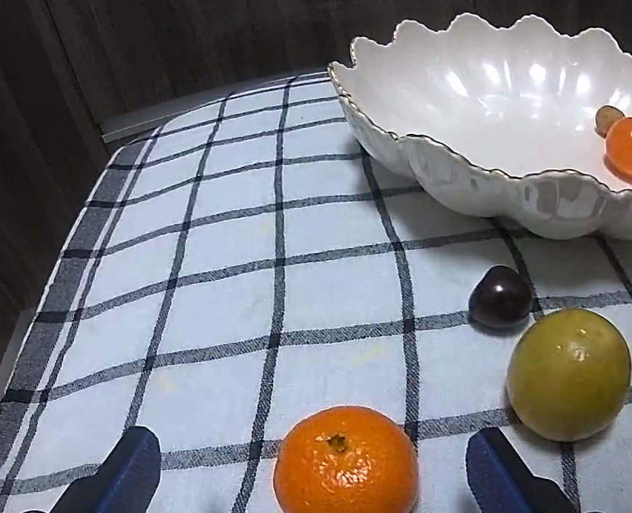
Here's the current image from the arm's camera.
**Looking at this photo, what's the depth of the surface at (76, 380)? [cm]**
20.1 centimetres

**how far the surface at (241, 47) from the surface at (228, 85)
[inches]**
2.4 inches

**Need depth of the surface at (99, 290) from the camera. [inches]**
9.8 inches

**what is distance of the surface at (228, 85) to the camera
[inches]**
24.9 inches

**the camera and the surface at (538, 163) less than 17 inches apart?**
Yes

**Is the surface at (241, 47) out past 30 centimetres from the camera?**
Yes

